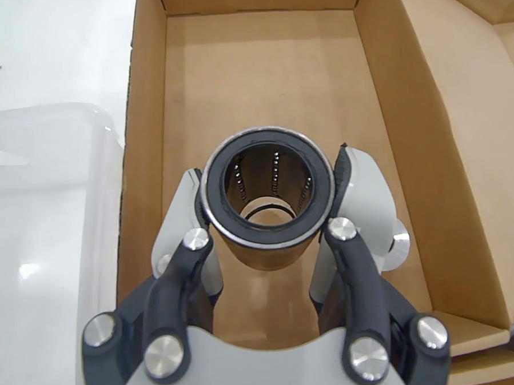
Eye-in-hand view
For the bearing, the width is 5 cm.
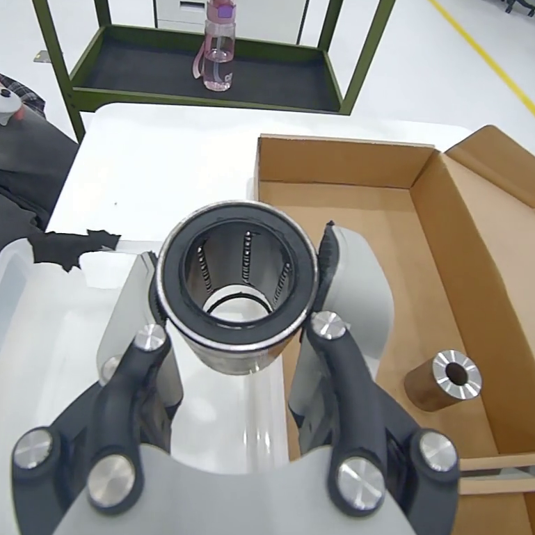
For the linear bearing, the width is 5 cm.
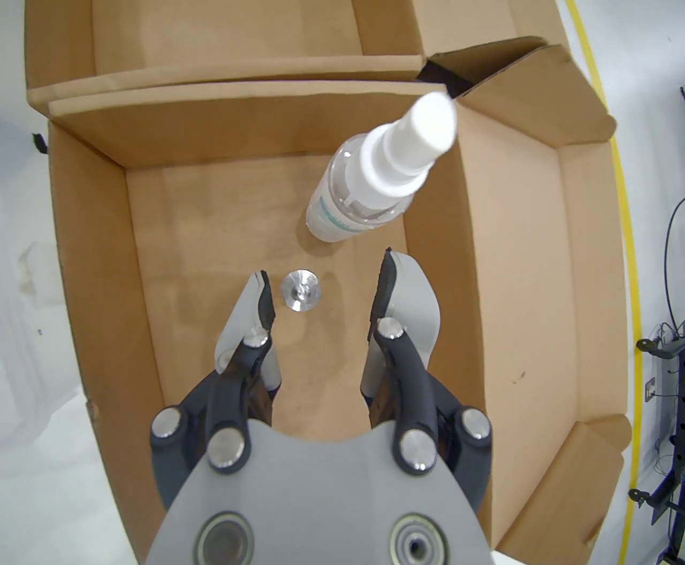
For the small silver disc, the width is 3 cm.
